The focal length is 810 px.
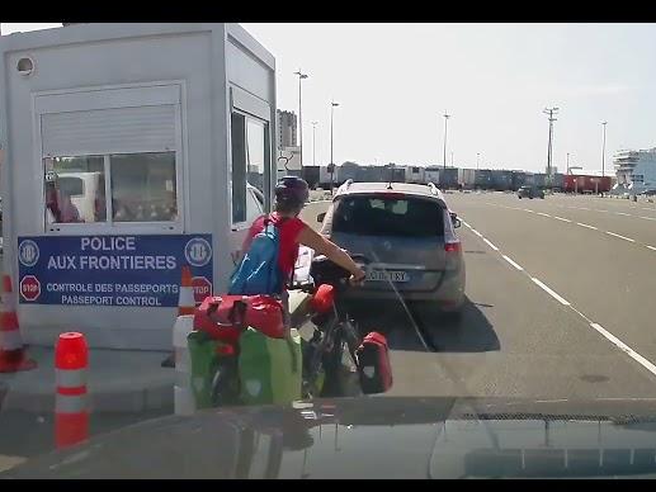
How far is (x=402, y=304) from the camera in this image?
960 cm

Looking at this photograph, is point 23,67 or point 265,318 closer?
point 265,318

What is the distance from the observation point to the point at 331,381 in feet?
17.7

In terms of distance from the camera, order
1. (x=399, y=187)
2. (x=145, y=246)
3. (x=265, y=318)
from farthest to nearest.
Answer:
(x=399, y=187)
(x=145, y=246)
(x=265, y=318)

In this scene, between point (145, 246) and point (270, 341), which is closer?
point (270, 341)

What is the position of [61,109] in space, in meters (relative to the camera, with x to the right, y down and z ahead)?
(-2.33, -1.19, 7.09)

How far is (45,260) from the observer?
7281 mm

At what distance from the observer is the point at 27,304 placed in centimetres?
736

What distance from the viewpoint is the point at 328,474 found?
8.23 feet

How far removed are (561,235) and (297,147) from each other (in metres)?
11.4

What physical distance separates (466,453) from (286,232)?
7.58 feet

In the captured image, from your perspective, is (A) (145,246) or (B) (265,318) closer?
(B) (265,318)

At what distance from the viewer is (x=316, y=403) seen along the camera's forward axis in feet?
12.0

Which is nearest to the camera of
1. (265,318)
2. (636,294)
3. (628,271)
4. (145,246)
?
(265,318)

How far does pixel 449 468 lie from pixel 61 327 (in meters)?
5.47

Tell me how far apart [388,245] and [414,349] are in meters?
1.57

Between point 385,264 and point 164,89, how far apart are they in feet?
11.6

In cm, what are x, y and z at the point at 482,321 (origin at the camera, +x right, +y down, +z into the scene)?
(191, 93, 990)

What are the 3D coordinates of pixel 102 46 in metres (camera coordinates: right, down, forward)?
(-1.92, -1.70, 6.91)

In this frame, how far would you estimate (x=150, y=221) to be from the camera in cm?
710

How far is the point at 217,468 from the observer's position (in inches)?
101

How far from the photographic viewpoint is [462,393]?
6472mm

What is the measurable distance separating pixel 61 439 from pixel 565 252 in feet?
53.0
